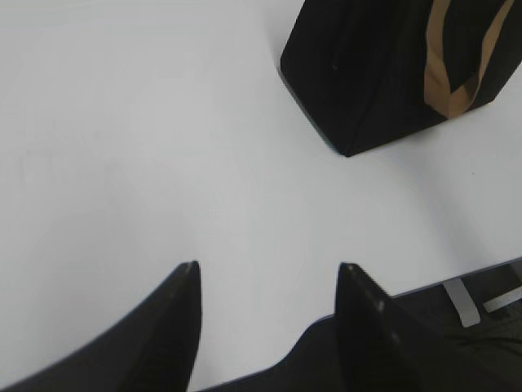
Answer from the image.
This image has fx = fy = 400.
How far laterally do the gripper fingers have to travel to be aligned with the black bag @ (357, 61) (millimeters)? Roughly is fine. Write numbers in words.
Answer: right: seventy-three millimetres
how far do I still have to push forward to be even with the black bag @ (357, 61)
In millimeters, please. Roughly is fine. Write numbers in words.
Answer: two hundred forty millimetres
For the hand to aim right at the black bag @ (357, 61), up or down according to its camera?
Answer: up
